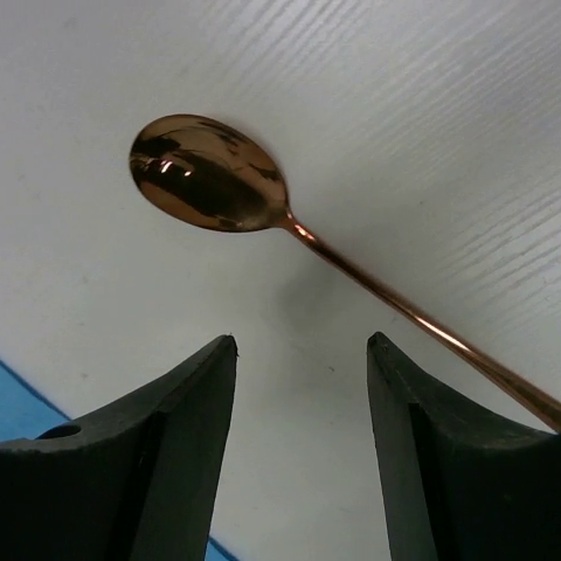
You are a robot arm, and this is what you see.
remaining end effector advance to the spoon located at (195, 166) (inches) = 1.8
the copper utensil handle located at (546, 408) left-right relation to gripper = right
